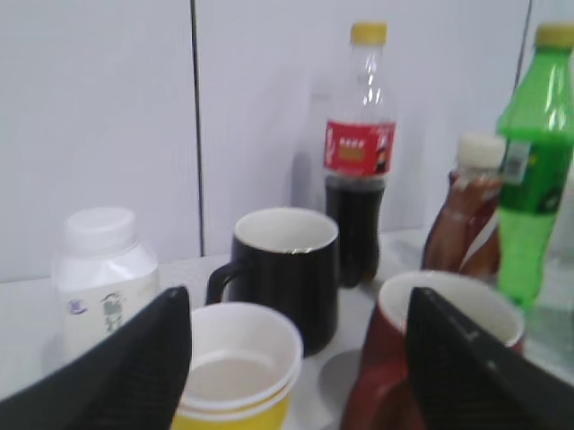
the spot at pixel (x=558, y=307) camera distance: 41.1 centimeters
greater camera distance (the spot at pixel (x=360, y=28), the spot at pixel (x=396, y=131)): the spot at pixel (x=396, y=131)
depth to the spot at pixel (x=256, y=150): 47.1 centimeters
distance from the spot at pixel (x=360, y=28) to the spot at pixel (x=567, y=235): 33.0 centimeters
the spot at pixel (x=395, y=150)-the spot at pixel (x=161, y=226) closer to camera: the spot at pixel (x=161, y=226)
the spot at pixel (x=567, y=235) camera range: 49.1 centimeters
